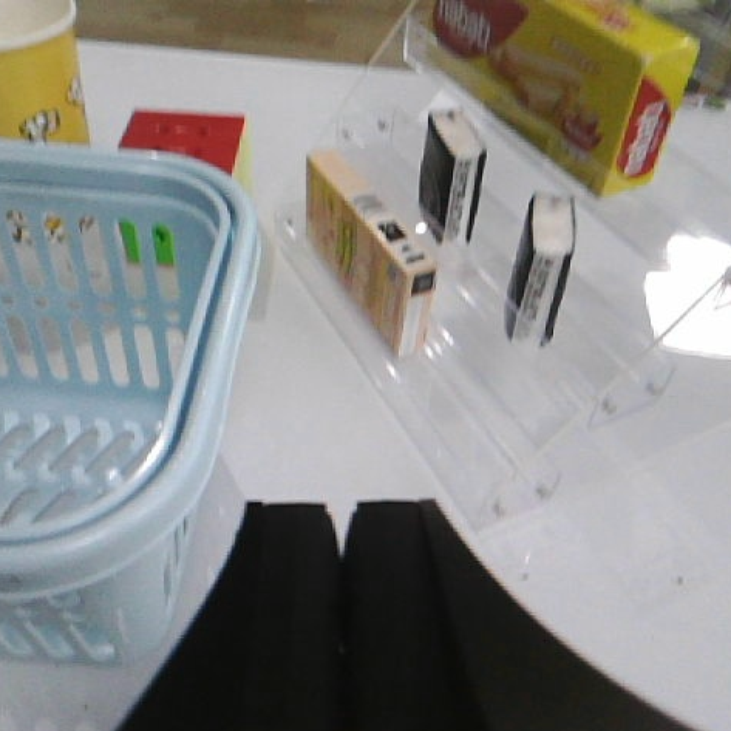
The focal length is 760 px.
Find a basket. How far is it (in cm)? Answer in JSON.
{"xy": [45, 300], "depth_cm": 44.0}
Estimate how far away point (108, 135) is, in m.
0.732
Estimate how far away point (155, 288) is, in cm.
42.0
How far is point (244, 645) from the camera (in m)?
0.081
